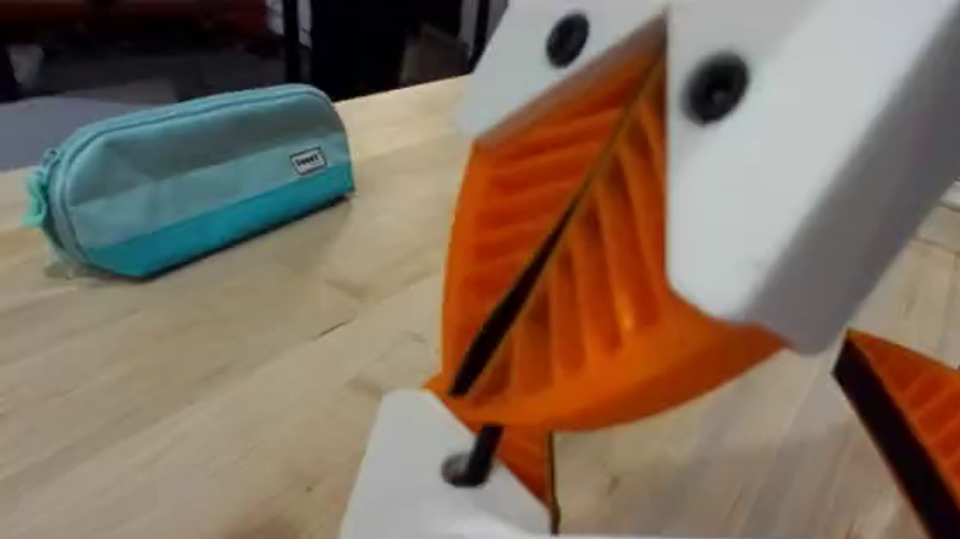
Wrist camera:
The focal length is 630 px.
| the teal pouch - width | 10 cm. |
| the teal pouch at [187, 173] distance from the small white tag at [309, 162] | 9 cm. |
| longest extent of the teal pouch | 22 cm. |
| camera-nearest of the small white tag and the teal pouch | The teal pouch. |
